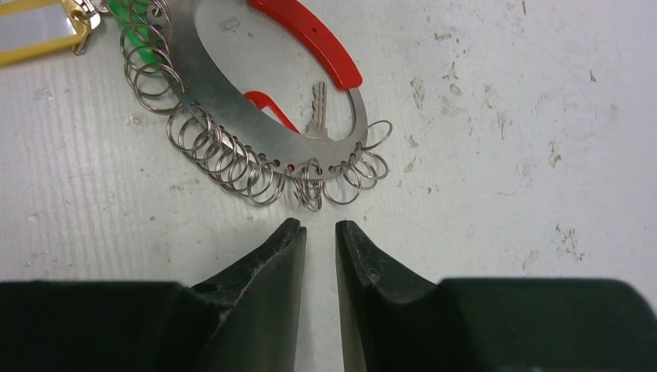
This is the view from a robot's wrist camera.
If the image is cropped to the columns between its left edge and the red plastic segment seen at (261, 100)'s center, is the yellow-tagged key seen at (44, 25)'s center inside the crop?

yes

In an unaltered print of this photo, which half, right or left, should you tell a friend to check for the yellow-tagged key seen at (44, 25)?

left

